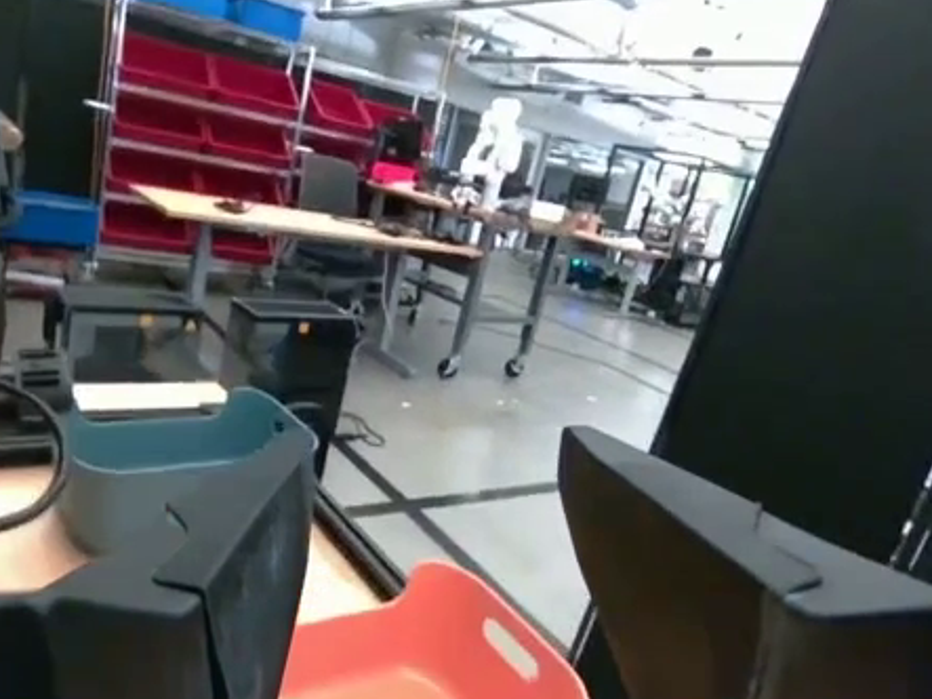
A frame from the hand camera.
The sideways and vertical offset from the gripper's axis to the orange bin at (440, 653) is 1.3 in to the right and 11.4 in down.
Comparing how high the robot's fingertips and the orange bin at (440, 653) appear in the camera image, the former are higher.
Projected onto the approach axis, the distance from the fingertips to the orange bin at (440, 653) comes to 9.6 in.
